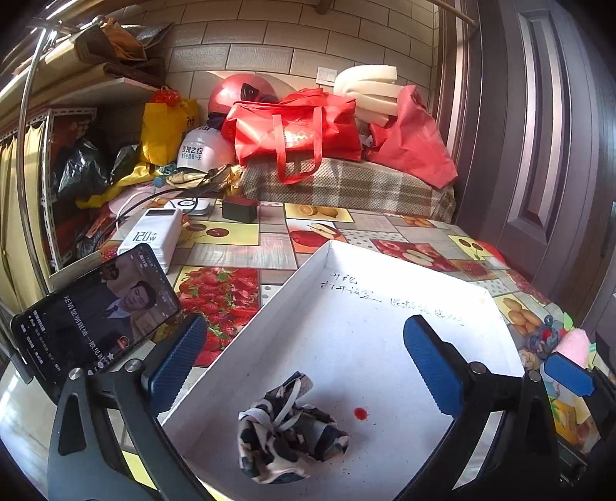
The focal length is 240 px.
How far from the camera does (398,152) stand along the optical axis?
0.661 meters

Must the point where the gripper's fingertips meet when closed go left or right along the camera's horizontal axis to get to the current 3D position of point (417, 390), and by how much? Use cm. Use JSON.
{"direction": "right", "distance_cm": 9.6}

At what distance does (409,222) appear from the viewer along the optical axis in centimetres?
57.9

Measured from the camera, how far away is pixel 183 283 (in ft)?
0.822

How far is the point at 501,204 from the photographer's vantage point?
2.227 feet

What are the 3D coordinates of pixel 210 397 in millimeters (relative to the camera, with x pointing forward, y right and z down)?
(119, -59, 90)

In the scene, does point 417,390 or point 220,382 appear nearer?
point 220,382

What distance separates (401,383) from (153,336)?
0.729ft

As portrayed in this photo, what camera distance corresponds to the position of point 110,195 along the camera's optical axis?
0.604m

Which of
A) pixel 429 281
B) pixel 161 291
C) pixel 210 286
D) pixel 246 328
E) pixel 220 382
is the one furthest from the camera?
pixel 429 281

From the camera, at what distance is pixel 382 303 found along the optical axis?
27.1cm

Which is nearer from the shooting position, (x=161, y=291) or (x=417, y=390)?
(x=417, y=390)

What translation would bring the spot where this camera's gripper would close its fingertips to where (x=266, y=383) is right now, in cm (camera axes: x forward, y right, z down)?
(2.7, -2.9, 6.4)

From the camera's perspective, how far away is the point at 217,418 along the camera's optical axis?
12.2 centimetres

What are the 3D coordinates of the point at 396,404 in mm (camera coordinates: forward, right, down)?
(149, 72, 120)

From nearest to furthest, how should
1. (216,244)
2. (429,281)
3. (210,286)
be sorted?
(210,286) < (429,281) < (216,244)

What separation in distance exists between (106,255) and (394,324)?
1.292ft

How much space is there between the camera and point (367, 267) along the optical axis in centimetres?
30.9

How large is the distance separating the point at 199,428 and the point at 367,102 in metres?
0.864

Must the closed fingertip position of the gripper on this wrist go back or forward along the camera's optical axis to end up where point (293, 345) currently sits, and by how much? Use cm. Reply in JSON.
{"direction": "forward", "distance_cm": 6.7}

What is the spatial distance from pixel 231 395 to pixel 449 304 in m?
0.286

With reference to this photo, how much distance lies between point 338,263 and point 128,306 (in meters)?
0.258

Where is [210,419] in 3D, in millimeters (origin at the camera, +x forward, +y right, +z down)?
(119, -62, 110)

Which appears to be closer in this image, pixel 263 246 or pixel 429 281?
pixel 429 281

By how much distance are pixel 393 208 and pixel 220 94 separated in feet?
2.214

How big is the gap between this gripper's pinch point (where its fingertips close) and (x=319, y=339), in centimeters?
9.1

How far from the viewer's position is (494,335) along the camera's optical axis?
0.664 feet
